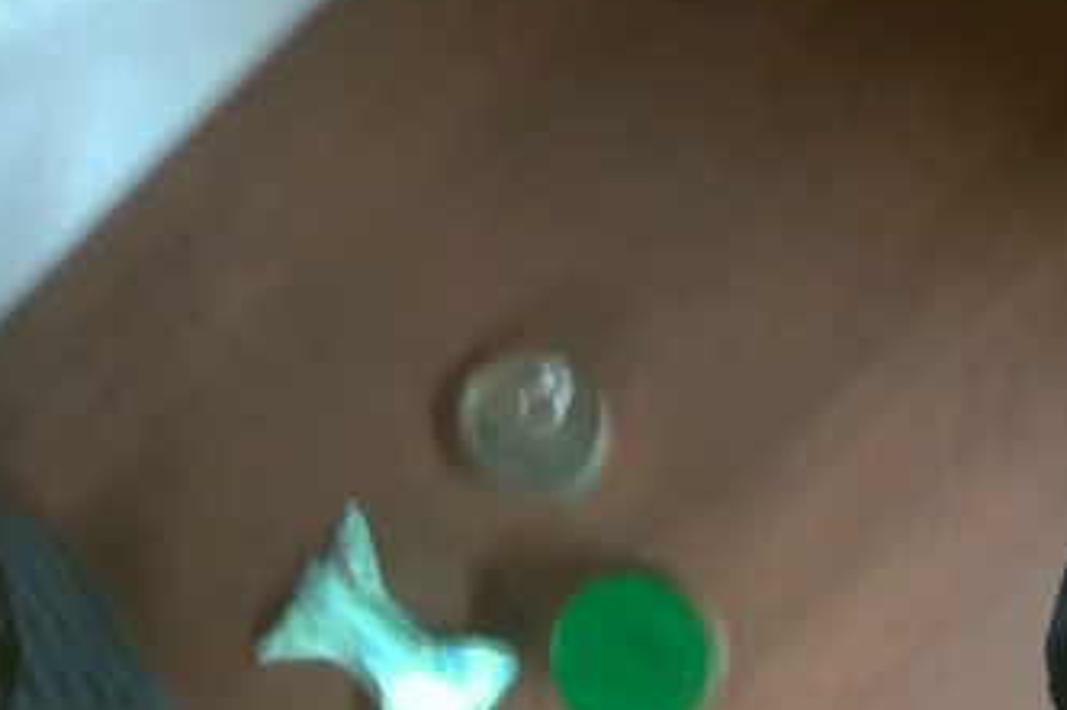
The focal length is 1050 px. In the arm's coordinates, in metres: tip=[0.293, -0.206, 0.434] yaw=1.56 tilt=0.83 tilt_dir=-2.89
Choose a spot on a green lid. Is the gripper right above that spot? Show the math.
Green lid: at (631, 644)
Where the gripper would land: (796, 611)
Error right in the picture ≈ -0.064 m
Error up in the picture ≈ -0.013 m
Picture right, in the arm's axes = (cos(yaw), sin(yaw)) = (cos(1.56), sin(1.56)) = (0.011, 1.000)
Picture up, in the arm's axes = (-sin(yaw), cos(yaw)) = (-1.000, 0.011)
Move = error right × picture right + error up × picture up = -0.064 × (0.011, 1.000) + (-0.013) × (-1.000, 0.011) = (0.012, -0.064) m
Goal = tip + move = (0.293, -0.206) + (0.012, -0.064) = (0.305, -0.270) m
Distance to move = √(0.012² + (-0.064)²) = 0.065 m
Lined up (within 0.02 m)? 0.065 ≥ 0.02, so no
